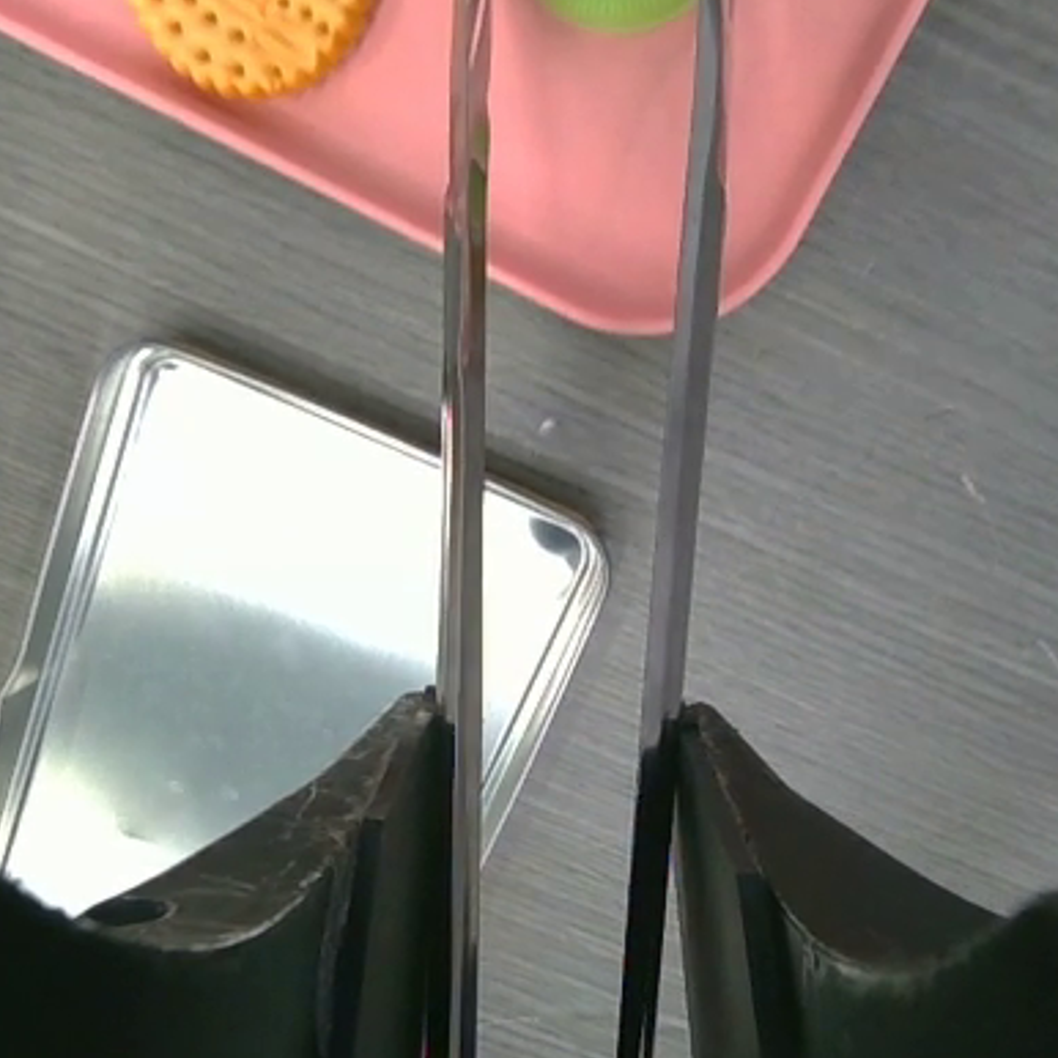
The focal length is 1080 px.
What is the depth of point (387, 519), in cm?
24.7
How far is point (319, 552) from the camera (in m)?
0.251
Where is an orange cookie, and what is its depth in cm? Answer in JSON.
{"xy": [250, 4], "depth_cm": 19.9}
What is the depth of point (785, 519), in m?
0.243
